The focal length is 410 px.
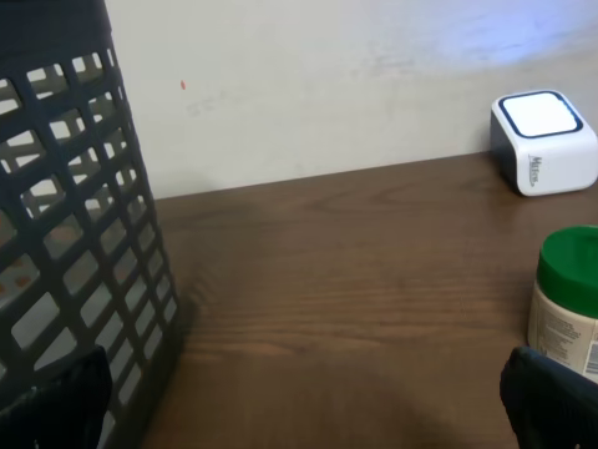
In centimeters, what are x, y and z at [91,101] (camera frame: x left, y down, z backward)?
(12.6, -7.4, -24.5)

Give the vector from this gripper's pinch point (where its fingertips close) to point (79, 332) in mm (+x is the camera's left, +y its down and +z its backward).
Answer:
(116, 23, -117)

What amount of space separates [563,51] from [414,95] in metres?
0.193

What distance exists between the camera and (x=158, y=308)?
0.301m

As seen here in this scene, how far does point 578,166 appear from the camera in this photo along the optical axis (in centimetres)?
43.4

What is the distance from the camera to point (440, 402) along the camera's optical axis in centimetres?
26.5

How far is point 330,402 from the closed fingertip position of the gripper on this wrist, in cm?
20.8

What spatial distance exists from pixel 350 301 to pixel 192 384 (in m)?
0.150

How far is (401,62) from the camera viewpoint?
0.538 metres

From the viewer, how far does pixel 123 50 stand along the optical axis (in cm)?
56.1

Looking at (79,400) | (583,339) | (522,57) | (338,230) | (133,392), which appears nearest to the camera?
(79,400)

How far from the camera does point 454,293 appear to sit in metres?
0.349

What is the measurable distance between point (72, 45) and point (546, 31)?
542 millimetres

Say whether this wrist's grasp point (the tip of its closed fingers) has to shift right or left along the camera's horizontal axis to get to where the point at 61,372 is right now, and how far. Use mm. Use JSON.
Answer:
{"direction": "left", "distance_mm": 47}

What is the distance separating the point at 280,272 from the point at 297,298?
0.049 meters

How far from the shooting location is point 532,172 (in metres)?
0.443

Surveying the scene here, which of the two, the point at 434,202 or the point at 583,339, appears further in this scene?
the point at 434,202

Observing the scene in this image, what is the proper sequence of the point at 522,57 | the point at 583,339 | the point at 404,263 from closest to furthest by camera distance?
the point at 583,339
the point at 404,263
the point at 522,57

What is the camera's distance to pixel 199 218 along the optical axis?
57.0 centimetres

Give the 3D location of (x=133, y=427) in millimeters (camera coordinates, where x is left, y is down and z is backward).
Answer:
(111, 136, -271)

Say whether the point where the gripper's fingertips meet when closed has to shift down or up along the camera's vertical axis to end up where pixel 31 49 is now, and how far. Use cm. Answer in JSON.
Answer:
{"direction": "up", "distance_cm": 11.6}

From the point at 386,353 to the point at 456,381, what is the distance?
2.10 inches

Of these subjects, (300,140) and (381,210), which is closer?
(381,210)

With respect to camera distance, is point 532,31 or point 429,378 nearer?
point 429,378

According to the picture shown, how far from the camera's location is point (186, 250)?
501 millimetres

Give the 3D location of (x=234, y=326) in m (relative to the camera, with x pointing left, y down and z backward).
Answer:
(0.058, 0.092, -0.367)

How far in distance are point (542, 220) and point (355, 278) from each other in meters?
0.208
